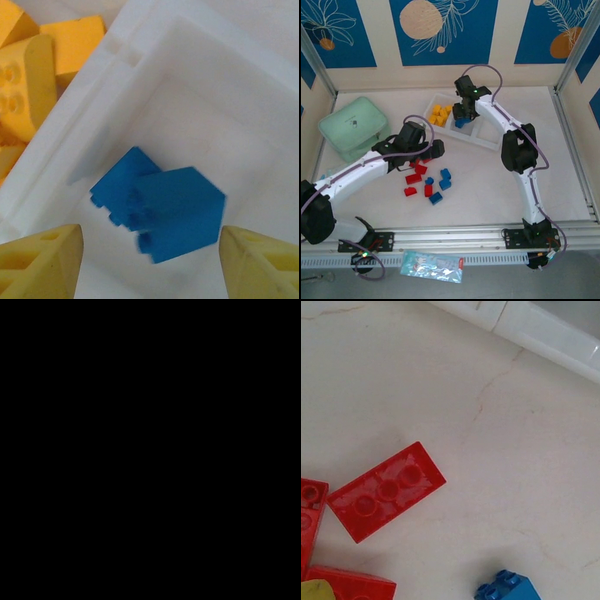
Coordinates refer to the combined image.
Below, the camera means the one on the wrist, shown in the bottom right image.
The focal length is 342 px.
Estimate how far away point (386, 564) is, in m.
0.217
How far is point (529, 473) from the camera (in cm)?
26.5
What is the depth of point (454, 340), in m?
0.256
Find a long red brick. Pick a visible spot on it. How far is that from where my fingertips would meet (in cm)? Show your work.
Where the fingertips would meet: pixel (504, 597), depth ≈ 9.4 cm
Long red brick: pixel (385, 491), depth ≈ 20.3 cm
Ahead = object depth - fingertip depth = 20.3 - 9.4 = 10.9 cm
Right of the fingertips ≈ -6.9 cm
Down from the fingertips ≈ -2.2 cm
Total distance = sqrt(ahead^2 + right^2 + down^2) = sqrt(10.9^2 + (-6.9)^2 + (-2.2)^2) = 13.1 cm
